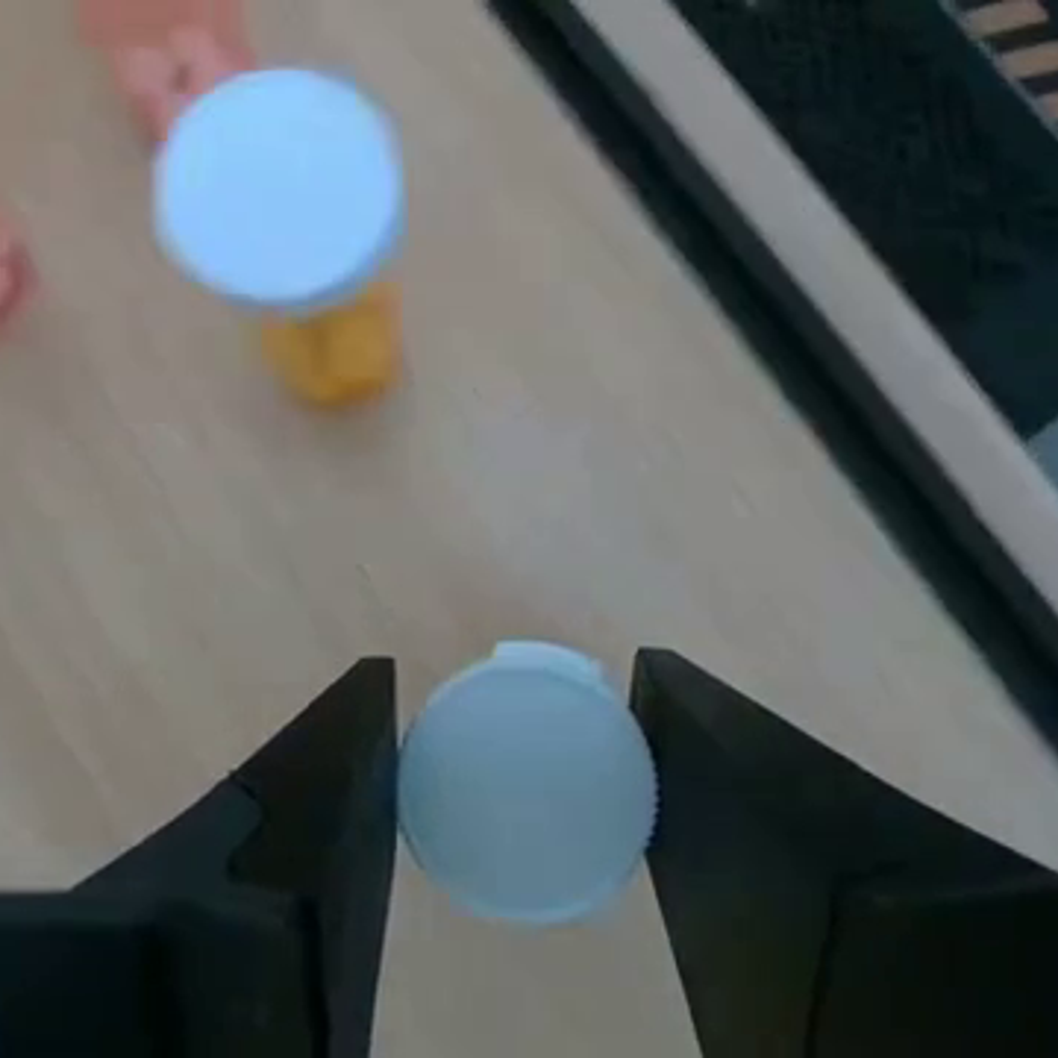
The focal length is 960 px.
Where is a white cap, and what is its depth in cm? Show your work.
Location: (280, 160)
Opposite edges: (157, 192), (404, 192)
Size in pixels = 404 - 157 = 247 px
True size ≈ 2.7 cm
Distance = focal length * true size / size in pixels = 960 * 2.7 / 247 = 10.5 cm
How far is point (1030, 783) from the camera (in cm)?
15.2
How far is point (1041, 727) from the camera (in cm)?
15.5
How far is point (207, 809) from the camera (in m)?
0.070
